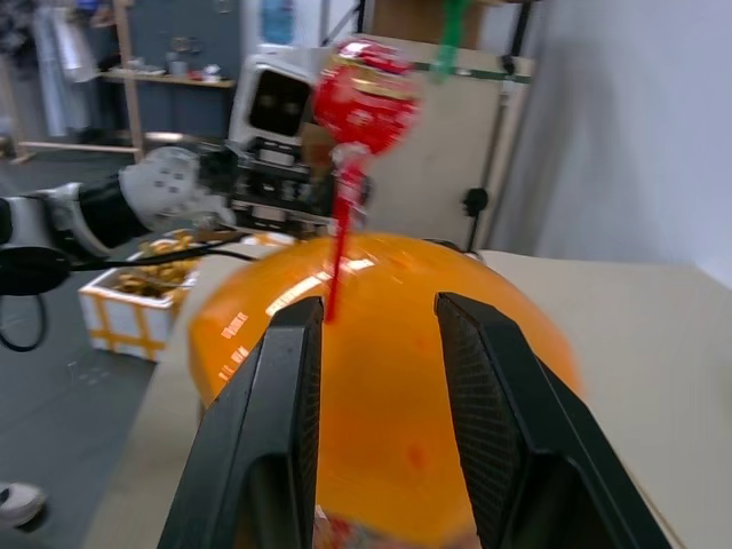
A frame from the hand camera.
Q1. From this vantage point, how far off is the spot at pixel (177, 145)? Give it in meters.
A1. around 0.339 m

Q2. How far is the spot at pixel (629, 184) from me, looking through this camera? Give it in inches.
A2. around 34.4 in

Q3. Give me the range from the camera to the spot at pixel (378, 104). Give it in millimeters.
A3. around 124 mm

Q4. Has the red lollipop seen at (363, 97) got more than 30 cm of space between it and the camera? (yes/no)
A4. no

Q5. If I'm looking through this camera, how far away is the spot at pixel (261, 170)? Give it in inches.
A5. around 11.4 in

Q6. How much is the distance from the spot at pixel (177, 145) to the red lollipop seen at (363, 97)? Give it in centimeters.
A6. around 26.0 cm

